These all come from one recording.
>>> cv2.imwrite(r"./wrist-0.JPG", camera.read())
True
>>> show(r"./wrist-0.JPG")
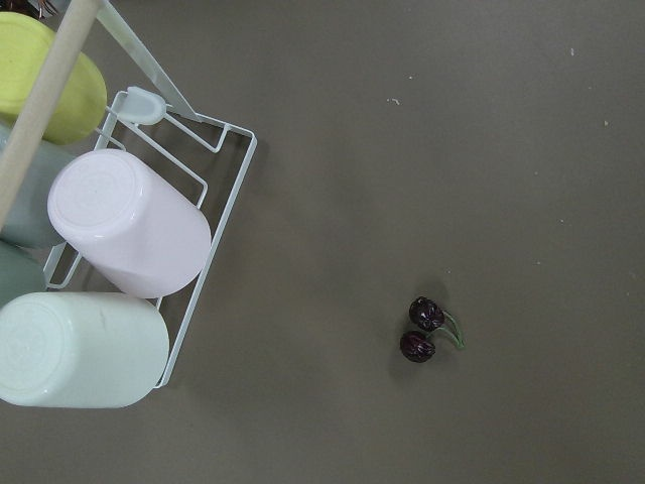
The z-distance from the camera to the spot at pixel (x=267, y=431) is 14.8 inches.
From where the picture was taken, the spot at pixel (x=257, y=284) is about 15.5 inches away.
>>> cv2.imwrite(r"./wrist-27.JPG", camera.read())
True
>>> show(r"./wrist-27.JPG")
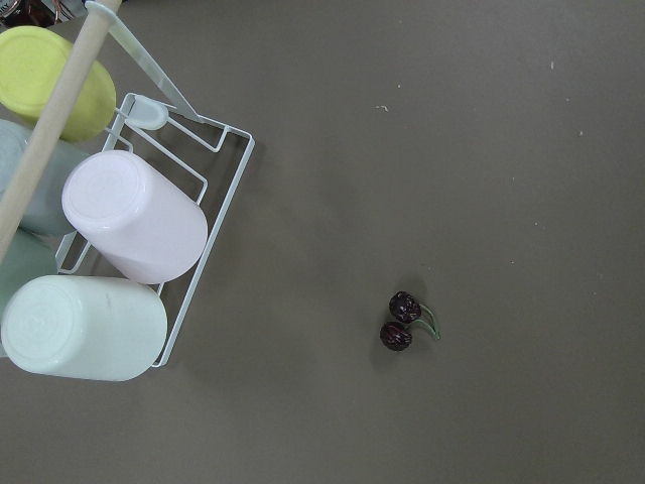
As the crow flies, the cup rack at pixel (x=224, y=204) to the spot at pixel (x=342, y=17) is 8.6 inches.
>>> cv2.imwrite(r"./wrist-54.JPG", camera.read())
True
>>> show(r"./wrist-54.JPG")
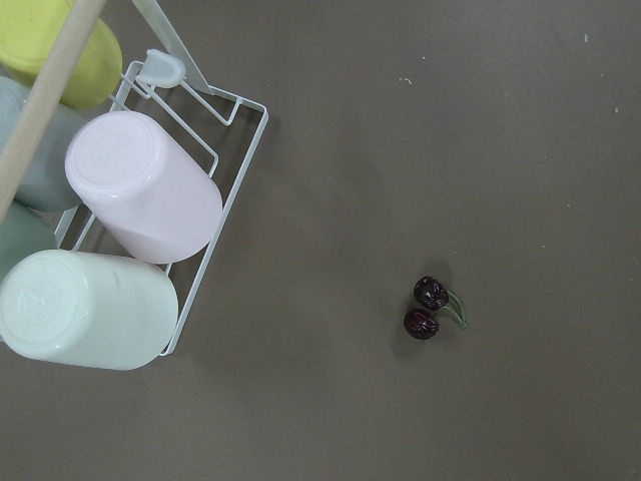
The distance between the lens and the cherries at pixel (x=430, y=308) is 14.6 inches.
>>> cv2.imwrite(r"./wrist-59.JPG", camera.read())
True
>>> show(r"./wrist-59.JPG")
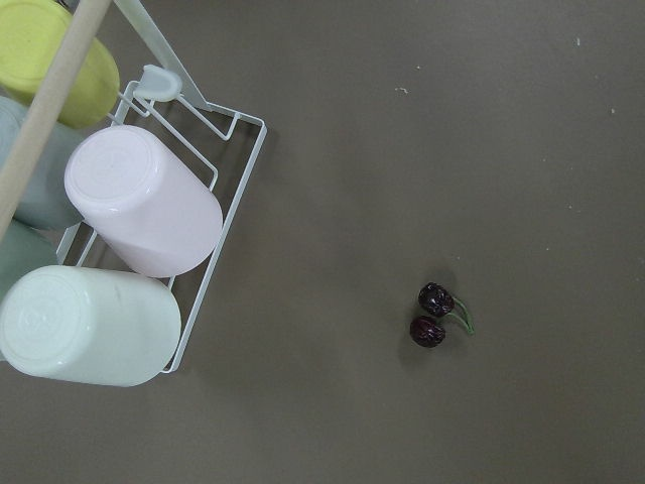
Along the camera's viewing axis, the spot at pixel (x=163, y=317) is 11.5 inches out.
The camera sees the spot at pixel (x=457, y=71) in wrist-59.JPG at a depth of 16.6 inches.
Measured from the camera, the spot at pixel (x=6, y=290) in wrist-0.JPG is 10.8 inches away.
